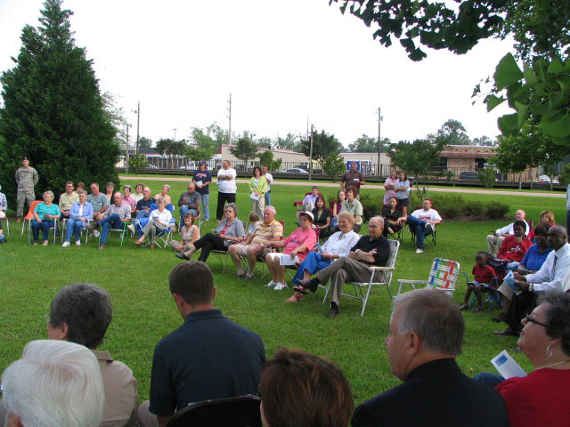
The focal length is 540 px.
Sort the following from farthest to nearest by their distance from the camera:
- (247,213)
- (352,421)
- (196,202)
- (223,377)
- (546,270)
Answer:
1. (247,213)
2. (196,202)
3. (546,270)
4. (223,377)
5. (352,421)

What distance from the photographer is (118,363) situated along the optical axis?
2543 millimetres

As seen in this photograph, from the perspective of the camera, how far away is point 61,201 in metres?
12.3

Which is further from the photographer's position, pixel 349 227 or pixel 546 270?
pixel 349 227

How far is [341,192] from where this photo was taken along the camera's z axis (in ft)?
43.2

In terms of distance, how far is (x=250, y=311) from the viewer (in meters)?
6.68

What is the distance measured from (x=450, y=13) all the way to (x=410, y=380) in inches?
151

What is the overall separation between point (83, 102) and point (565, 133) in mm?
15593

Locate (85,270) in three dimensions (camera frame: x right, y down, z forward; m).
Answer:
(-3.29, 0.95, 8.84)

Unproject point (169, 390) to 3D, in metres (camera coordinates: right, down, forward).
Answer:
(-0.55, 0.85, 2.58)

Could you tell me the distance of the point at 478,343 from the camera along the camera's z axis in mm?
5617

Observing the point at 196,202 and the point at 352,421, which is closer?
the point at 352,421

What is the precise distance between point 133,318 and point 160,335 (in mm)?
784

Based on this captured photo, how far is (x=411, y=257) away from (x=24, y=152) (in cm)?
1118

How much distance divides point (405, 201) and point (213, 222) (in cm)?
533

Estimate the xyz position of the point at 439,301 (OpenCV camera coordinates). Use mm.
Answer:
(618, 351, 2143)

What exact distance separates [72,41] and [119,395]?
15626mm

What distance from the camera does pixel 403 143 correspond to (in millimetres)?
18906

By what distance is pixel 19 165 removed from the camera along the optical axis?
15.2 metres

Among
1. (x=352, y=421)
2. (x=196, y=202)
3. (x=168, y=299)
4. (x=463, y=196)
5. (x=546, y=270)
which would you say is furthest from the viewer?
(x=463, y=196)

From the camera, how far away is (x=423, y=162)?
60.7 feet

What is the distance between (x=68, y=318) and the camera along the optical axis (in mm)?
2680

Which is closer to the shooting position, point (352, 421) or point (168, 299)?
point (352, 421)
